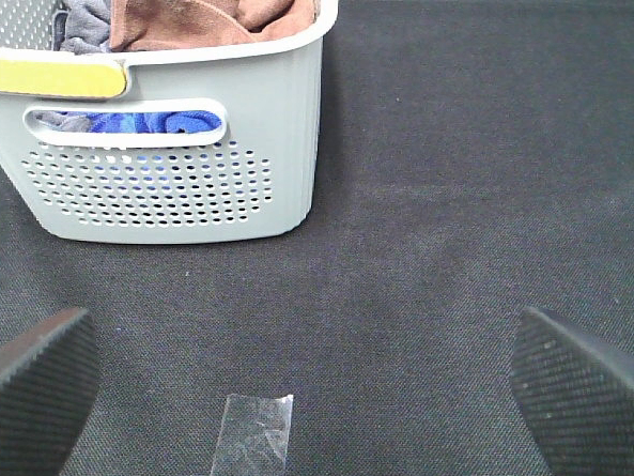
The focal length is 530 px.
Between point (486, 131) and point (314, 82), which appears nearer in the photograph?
point (314, 82)

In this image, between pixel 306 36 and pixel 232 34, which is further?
pixel 232 34

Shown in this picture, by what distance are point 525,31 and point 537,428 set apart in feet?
2.04

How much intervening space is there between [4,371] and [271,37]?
446 millimetres

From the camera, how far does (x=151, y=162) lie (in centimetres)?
35.1

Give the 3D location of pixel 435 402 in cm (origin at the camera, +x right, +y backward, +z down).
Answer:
(8.0, -36.5, 11.0)

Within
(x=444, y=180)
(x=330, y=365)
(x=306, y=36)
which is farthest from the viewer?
(x=444, y=180)

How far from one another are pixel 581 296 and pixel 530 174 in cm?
12.7

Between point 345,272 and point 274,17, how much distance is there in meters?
0.25

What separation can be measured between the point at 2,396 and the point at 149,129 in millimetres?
279

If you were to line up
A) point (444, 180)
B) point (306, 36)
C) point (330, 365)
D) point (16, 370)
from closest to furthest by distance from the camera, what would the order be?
point (16, 370)
point (306, 36)
point (330, 365)
point (444, 180)

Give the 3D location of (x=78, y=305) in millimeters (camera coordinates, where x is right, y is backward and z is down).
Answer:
(-181, -405, 51)

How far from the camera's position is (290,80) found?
314 millimetres

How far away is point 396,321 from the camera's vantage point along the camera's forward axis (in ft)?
1.31

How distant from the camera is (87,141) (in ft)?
1.09

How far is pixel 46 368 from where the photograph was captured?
98mm

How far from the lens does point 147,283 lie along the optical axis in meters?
0.42

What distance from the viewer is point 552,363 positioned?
0.11 meters

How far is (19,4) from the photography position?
42.7 centimetres

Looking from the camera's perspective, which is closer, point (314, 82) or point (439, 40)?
point (314, 82)

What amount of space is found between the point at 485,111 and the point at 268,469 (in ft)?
1.30

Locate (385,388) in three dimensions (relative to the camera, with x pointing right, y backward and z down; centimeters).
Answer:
(4.7, -37.0, 10.3)

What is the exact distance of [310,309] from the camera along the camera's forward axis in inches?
15.93
